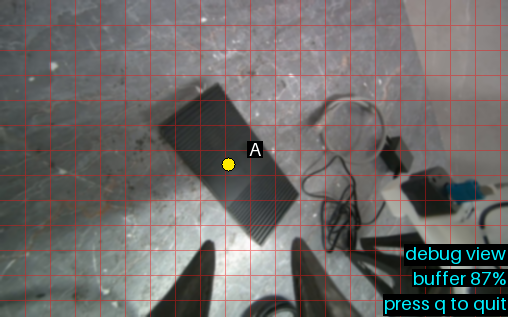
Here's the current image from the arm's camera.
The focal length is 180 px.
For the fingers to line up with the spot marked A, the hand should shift 2 centimeters to the left.
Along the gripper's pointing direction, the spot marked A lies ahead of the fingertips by 8 centimeters.
